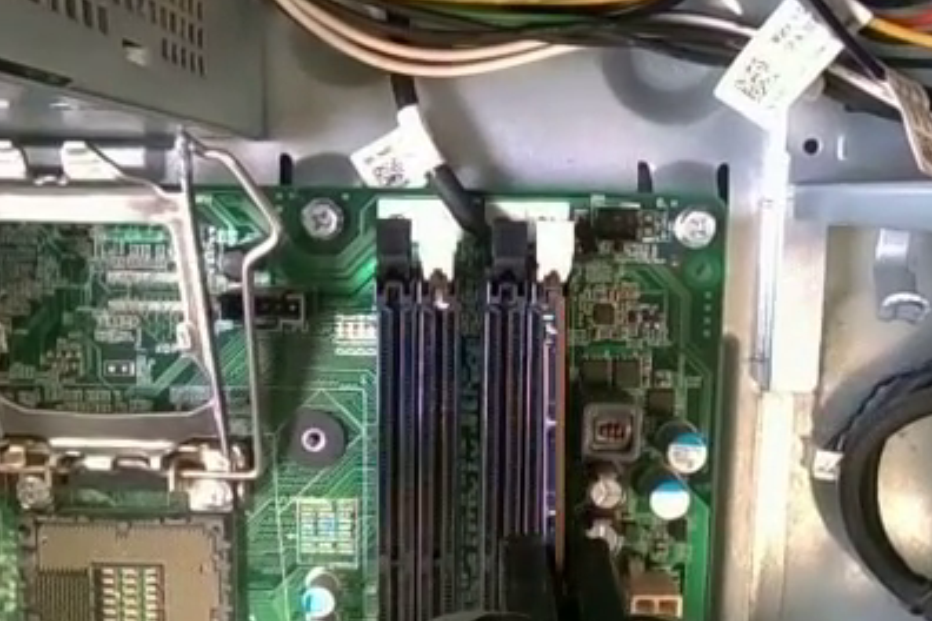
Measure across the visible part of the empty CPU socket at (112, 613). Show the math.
Actual size ~ 4.1 cm
Edge pixels: (29, 613), (229, 613)
Apparent size = 229 - 29 = 200 px
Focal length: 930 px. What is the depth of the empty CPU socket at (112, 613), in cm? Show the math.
Depth = focal length * actual size / apparent size = 930 * 4.1 / 200 = 19.1 cm
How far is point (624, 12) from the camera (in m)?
0.18
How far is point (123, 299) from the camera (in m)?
0.18
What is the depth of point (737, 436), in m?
0.20
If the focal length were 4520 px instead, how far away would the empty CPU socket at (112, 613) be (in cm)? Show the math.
Depth = focal length * actual size / apparent size = 4520 * 4.1 / 200 = 92.7 cm
